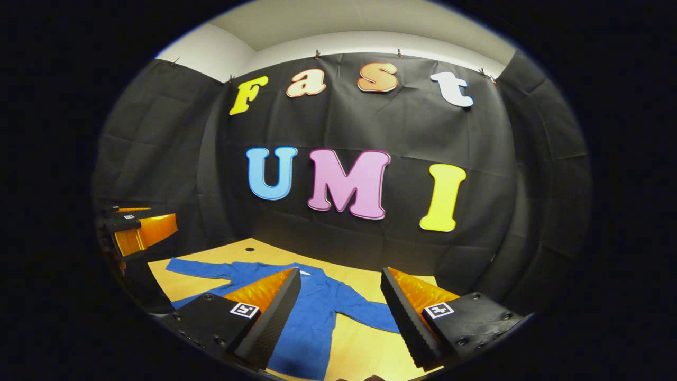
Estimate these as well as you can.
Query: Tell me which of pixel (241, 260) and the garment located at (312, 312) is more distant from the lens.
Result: Pixel (241, 260)
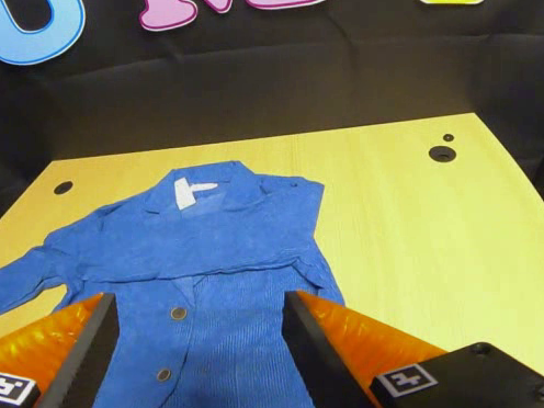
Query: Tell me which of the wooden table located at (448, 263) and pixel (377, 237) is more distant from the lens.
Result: Pixel (377, 237)
